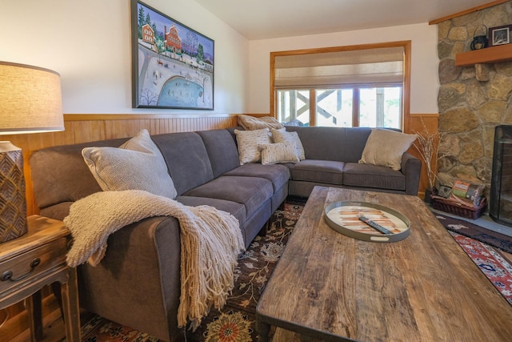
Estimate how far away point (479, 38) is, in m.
2.896
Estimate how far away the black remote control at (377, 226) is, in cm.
136.3
